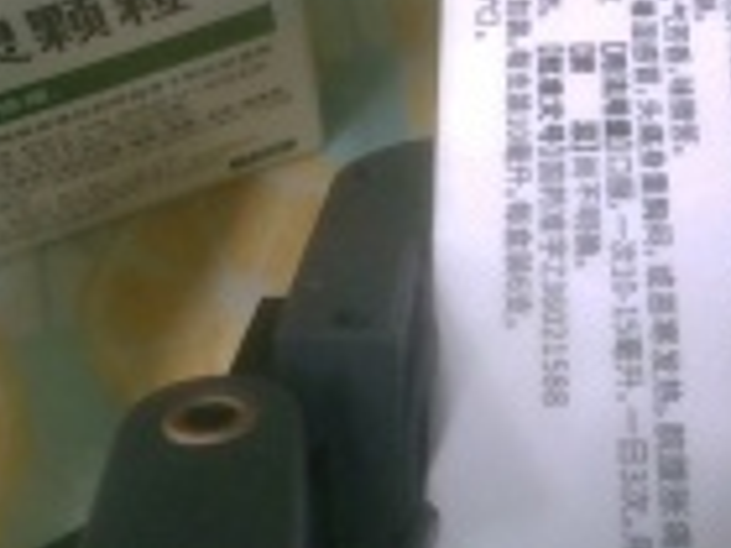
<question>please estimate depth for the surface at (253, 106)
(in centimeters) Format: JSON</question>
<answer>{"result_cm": 16.7}</answer>
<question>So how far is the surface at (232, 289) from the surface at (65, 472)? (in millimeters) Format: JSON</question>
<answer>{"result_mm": 35}</answer>
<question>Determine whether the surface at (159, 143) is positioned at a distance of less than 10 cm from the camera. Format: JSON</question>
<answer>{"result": false}</answer>
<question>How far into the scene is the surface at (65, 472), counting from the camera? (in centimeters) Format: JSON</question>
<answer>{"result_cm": 17.2}</answer>
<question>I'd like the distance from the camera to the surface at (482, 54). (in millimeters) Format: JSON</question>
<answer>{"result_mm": 79}</answer>
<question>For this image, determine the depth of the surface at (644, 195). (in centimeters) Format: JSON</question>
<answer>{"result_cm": 7.4}</answer>
